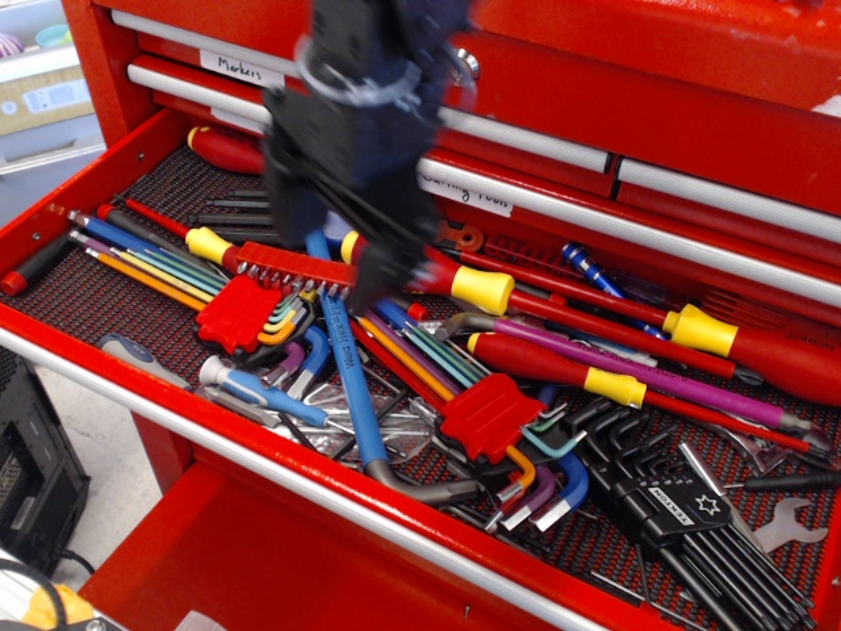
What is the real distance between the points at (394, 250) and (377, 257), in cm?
0.7
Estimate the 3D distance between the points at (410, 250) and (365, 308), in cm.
3.6
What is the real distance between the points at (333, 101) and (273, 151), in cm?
7.2
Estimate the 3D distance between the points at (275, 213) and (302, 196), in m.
0.014
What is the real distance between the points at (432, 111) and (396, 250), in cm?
5.3
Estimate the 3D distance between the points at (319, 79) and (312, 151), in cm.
4.1
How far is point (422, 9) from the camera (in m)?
0.238
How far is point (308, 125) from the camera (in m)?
0.290
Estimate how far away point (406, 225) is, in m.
0.288
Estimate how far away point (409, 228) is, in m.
0.288
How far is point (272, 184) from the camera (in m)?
0.329
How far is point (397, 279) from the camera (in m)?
0.308
